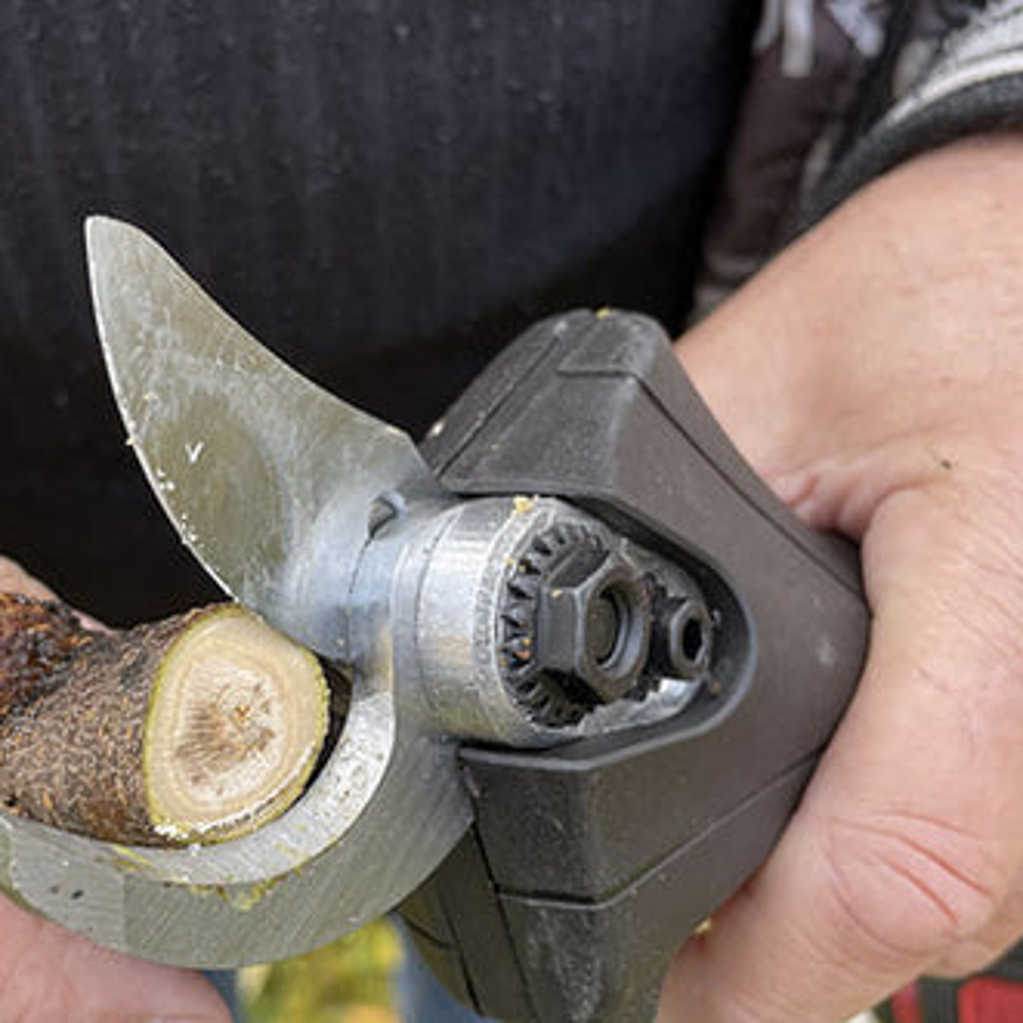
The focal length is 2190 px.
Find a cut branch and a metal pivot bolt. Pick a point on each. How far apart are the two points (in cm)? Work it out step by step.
Cut branch: pixel (63, 703), depth ~ 32.5 cm
Metal pivot bolt: pixel (591, 622), depth ~ 31.0 cm
Offset in the image plane ~ 7.7 cm
Depth offset = 32.5 - 31.0 = 1.5 cm
Distance = sqrt(offset in the image plane**2 + depth offset**2) = sqrt(7.7**2 + 1.5**2) = 7.8 cm
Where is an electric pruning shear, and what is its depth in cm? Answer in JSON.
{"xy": [486, 681], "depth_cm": 30.6}
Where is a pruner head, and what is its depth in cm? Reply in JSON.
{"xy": [313, 588], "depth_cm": 31.4}
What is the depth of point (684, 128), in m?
0.423
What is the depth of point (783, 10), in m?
0.388
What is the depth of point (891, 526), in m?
0.358
